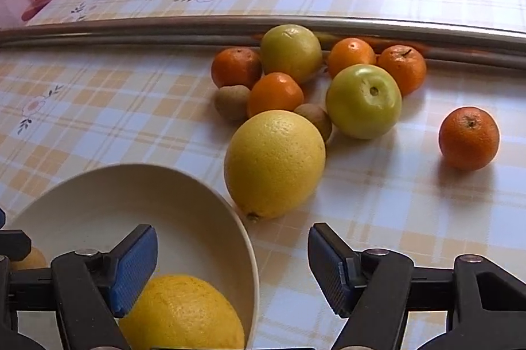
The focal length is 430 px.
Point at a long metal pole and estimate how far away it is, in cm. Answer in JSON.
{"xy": [517, 50], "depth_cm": 25.2}
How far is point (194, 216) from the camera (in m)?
0.253
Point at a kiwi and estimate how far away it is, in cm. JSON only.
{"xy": [230, 99], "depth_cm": 30.7}
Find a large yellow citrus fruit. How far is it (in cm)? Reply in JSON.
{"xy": [275, 156], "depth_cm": 22.3}
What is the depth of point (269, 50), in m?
0.307
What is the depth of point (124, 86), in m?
0.395
